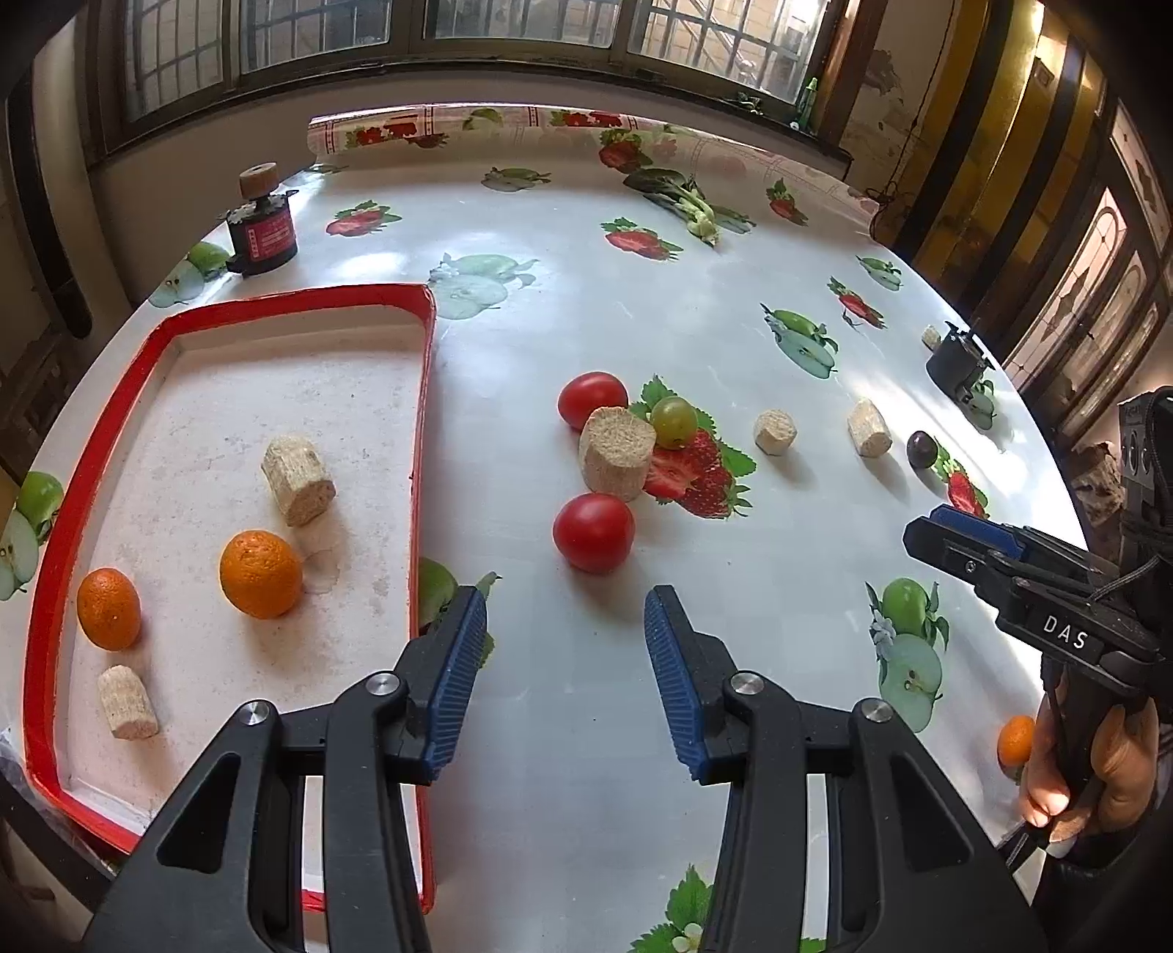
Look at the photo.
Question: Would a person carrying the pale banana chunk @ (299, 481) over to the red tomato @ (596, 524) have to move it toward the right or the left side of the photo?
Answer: right

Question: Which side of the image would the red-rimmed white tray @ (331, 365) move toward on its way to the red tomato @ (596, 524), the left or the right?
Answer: right

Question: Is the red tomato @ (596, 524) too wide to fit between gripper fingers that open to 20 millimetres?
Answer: yes

